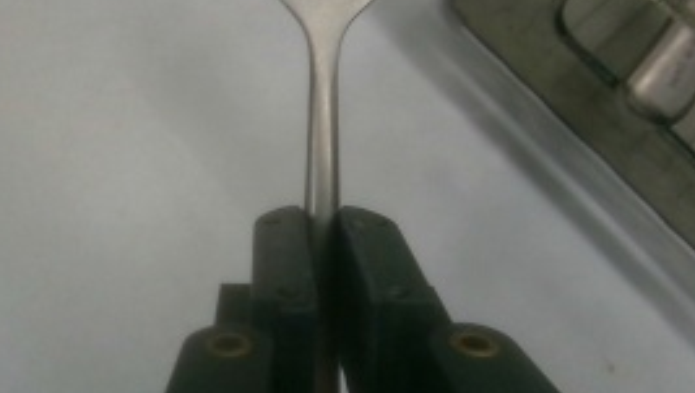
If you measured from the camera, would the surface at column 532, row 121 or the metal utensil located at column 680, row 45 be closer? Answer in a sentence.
Between the surface at column 532, row 121 and the metal utensil located at column 680, row 45, the one closer to the camera is the metal utensil located at column 680, row 45.
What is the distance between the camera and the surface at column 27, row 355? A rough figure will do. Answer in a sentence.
The image puts the surface at column 27, row 355 at a depth of 16 cm.
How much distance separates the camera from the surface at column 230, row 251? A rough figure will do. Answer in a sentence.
As far as I can tell, the surface at column 230, row 251 is 17 cm from the camera.
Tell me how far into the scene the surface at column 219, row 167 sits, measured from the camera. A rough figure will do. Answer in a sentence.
In this image, the depth of the surface at column 219, row 167 is roughly 18 cm.
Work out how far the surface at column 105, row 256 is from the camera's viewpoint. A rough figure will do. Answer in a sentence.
Along the camera's viewing axis, the surface at column 105, row 256 is 17 cm out.
